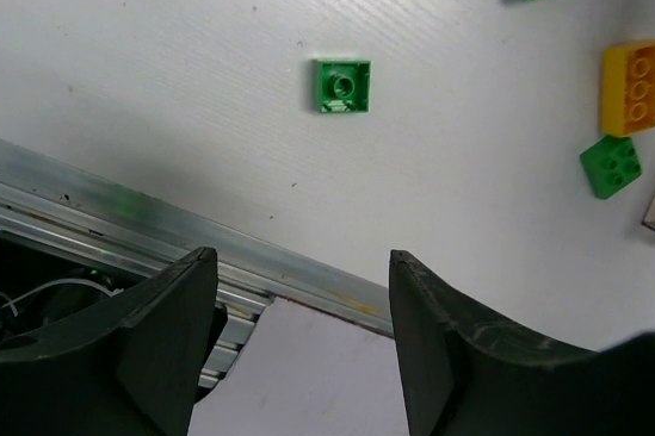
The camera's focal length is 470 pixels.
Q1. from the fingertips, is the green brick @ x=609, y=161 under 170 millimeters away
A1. nope

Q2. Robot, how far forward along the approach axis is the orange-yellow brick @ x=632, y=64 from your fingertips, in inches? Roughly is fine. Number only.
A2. 8

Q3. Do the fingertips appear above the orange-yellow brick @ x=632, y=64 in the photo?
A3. nope

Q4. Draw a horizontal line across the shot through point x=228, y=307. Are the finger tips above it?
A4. yep

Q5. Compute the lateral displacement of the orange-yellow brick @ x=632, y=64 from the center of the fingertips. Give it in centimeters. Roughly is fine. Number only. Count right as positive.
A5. 23

